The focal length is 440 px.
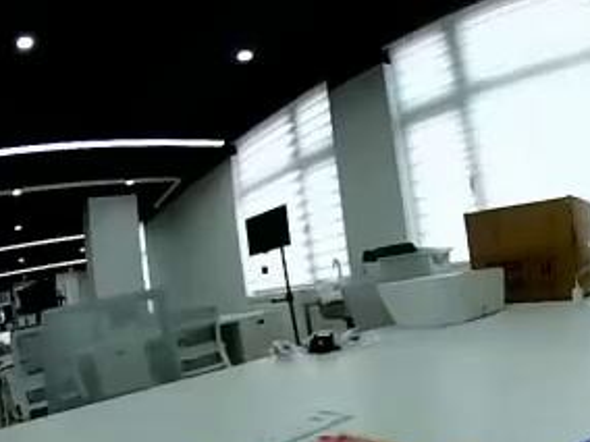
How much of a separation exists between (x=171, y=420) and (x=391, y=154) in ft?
9.273

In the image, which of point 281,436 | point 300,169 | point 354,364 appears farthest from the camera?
point 300,169

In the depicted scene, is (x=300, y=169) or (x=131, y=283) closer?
(x=300, y=169)

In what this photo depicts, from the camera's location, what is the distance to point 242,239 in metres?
5.037

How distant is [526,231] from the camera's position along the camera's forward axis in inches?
59.90

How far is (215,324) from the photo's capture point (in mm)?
3215

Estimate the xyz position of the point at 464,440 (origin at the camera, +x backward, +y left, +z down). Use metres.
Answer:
(-0.368, -0.165, 0.215)

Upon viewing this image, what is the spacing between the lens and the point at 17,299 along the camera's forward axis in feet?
17.371

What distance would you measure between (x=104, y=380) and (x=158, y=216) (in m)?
6.250

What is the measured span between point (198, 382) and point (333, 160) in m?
3.050

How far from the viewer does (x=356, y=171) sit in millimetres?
3492

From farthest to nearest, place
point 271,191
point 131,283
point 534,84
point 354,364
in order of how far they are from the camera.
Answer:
point 131,283 → point 271,191 → point 534,84 → point 354,364

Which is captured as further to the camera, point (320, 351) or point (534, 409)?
point (320, 351)

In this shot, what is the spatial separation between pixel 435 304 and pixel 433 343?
0.303 metres

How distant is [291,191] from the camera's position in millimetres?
4303

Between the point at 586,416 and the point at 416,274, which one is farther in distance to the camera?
the point at 416,274

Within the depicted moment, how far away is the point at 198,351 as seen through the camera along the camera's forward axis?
3.130 meters

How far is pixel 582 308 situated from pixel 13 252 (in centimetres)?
705.9

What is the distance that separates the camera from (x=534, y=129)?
2325mm

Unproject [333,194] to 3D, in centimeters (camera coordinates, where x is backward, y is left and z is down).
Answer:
(-380.6, -32.8, -23.6)

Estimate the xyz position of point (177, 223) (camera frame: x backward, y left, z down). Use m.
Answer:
(-6.515, 1.785, -0.031)

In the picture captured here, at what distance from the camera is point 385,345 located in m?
1.047

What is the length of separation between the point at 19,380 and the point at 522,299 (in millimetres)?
2955
